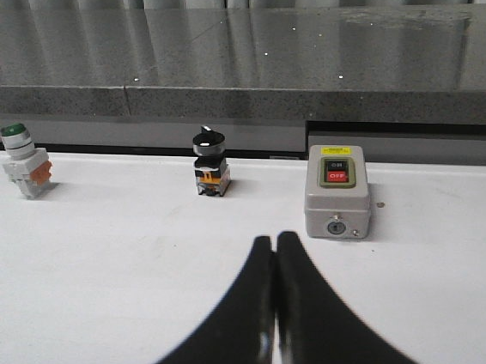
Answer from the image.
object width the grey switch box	55 millimeters
